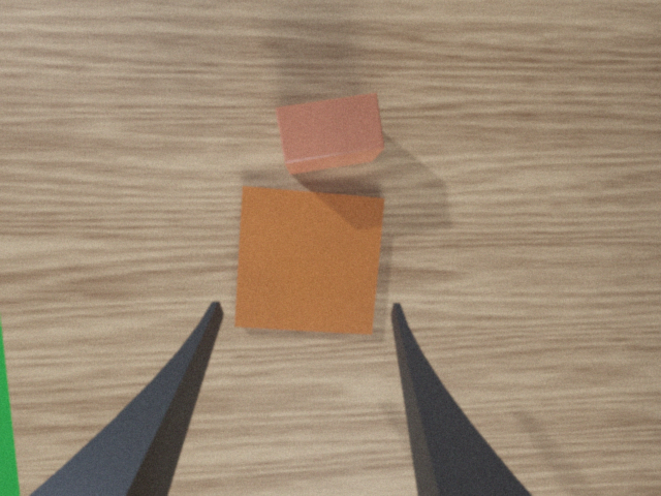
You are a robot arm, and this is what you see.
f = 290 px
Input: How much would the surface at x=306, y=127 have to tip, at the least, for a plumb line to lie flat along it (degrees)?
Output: 90°
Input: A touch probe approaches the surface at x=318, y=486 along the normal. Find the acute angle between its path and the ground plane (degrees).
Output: 90°
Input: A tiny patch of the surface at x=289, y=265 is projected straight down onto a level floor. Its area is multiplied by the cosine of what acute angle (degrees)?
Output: 0°
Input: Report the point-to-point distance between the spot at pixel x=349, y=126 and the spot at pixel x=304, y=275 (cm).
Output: 7.5 cm
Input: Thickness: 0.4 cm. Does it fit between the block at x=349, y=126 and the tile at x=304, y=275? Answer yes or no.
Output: Yes
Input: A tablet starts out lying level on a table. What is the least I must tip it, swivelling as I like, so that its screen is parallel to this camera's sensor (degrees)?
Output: 6°
